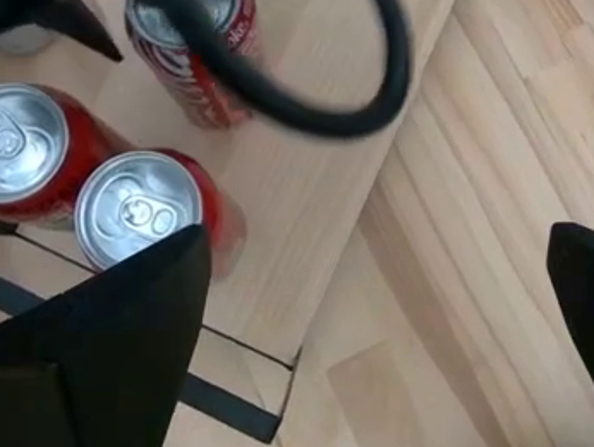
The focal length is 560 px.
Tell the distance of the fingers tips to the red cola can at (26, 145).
20.2 centimeters in a straight line.
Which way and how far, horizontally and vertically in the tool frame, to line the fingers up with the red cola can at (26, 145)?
Move the gripper 14.7 centimeters to the left and 3.0 centimeters down.
